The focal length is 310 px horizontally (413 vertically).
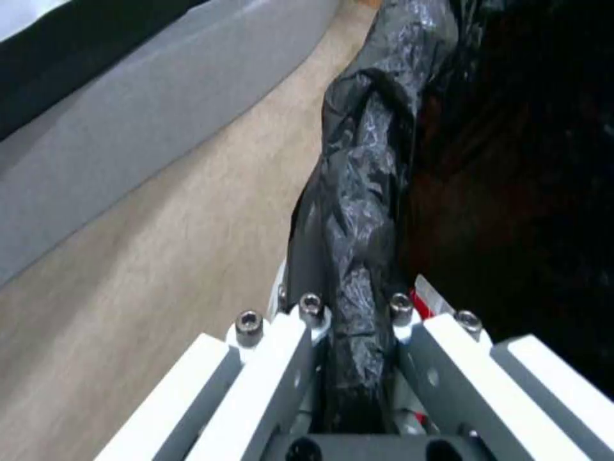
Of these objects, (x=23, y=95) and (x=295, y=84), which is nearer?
(x=23, y=95)

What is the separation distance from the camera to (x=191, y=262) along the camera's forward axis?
0.512 m

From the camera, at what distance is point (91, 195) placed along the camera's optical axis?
19.08 inches

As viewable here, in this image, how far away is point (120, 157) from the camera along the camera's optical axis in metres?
0.494

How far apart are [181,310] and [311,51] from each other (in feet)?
1.984

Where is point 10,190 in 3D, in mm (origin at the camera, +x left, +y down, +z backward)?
(368, -38, -384)

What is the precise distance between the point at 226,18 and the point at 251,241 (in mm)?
292

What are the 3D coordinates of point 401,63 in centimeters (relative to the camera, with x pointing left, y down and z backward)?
(-4.2, -5.5, -13.7)

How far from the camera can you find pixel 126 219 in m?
0.527

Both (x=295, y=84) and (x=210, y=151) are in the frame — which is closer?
(x=210, y=151)

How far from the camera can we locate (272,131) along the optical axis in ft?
2.240

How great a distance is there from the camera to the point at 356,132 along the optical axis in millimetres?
128

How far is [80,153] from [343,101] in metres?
0.453

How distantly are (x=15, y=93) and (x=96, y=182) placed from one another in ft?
0.569

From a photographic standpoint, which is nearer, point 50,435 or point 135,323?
point 50,435

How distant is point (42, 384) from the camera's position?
0.399 m

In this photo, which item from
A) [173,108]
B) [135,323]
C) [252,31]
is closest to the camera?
[135,323]

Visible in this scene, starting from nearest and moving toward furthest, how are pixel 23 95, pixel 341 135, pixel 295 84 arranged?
pixel 341 135 → pixel 23 95 → pixel 295 84

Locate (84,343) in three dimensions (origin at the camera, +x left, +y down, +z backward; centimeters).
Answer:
(30.9, 11.7, -43.0)

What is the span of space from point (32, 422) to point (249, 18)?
55.8 cm

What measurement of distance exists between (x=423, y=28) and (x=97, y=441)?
0.474 metres

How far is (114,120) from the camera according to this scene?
1.490ft

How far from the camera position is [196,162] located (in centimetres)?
60.9
